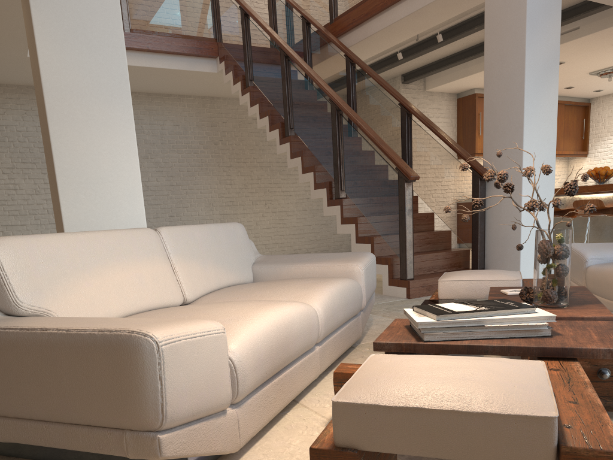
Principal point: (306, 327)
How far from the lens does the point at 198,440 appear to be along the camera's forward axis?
1.42 m

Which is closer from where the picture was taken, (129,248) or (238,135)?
(129,248)

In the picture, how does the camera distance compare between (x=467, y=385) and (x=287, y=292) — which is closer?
(x=467, y=385)

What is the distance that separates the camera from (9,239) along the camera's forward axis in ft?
5.67

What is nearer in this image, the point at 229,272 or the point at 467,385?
the point at 467,385

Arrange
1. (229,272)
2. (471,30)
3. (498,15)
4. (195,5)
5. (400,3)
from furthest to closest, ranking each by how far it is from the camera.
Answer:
(195,5), (471,30), (400,3), (498,15), (229,272)

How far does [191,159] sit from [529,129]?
5.97m

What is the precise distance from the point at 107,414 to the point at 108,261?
995 mm

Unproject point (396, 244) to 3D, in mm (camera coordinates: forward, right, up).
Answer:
(4720, 815, 747)

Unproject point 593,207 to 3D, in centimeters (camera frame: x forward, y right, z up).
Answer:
(168, 92, 39)

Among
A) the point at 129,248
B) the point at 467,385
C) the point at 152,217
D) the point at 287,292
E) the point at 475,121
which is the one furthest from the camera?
the point at 475,121

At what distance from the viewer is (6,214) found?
25.2 feet

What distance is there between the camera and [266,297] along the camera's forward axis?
240 centimetres

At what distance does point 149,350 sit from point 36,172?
790 cm

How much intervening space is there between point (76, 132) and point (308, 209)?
7.58m

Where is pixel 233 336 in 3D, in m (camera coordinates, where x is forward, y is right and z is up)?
(1.64, -0.23, -0.03)

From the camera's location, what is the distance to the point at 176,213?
351 inches

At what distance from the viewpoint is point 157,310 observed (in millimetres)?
2185

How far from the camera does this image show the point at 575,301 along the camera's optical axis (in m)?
1.97

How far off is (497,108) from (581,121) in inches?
303

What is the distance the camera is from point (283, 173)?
979cm

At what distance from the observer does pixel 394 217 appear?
4685 mm

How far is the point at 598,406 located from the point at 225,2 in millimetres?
7679
